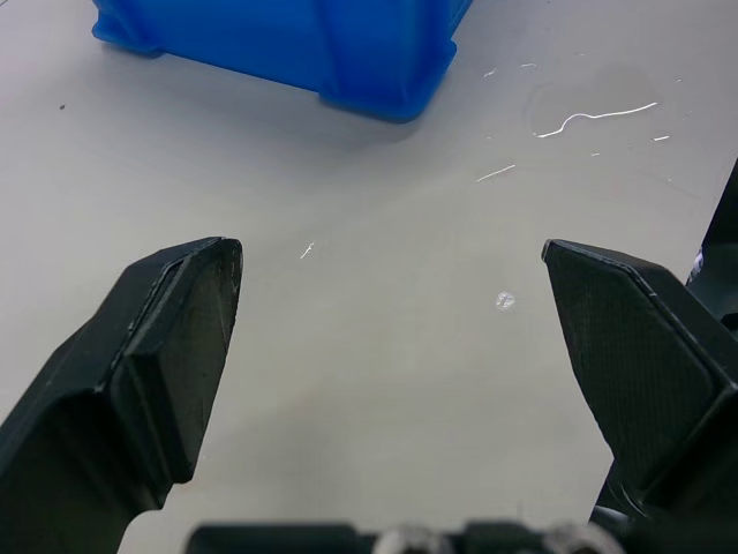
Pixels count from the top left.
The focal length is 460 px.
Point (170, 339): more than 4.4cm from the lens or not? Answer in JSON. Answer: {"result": true}
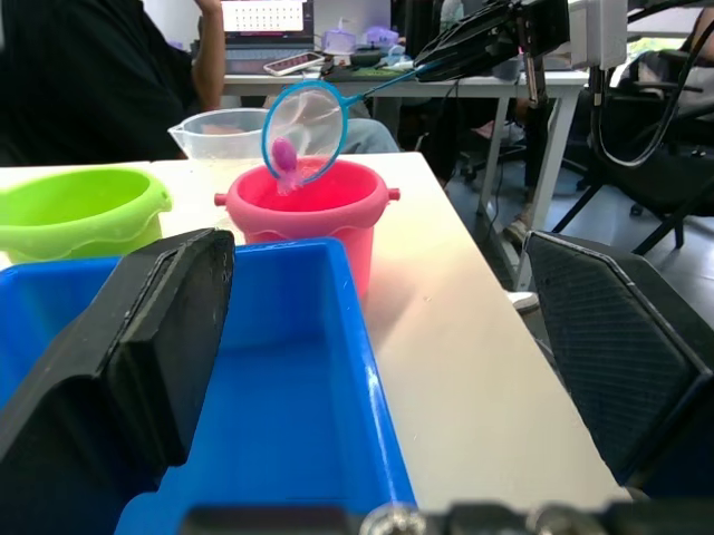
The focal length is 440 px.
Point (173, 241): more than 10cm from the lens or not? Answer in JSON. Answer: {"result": false}
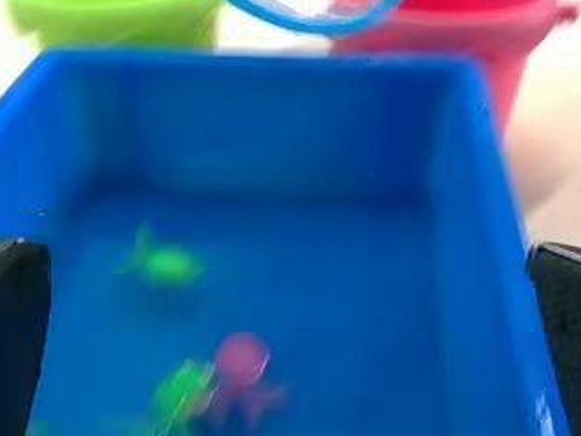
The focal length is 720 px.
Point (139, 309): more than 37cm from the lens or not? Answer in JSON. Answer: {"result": false}
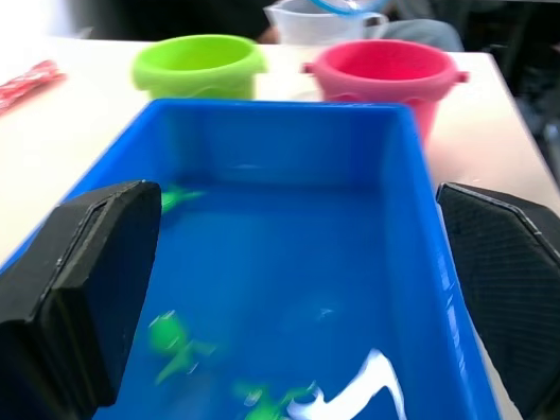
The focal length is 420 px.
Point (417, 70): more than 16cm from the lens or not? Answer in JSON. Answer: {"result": true}
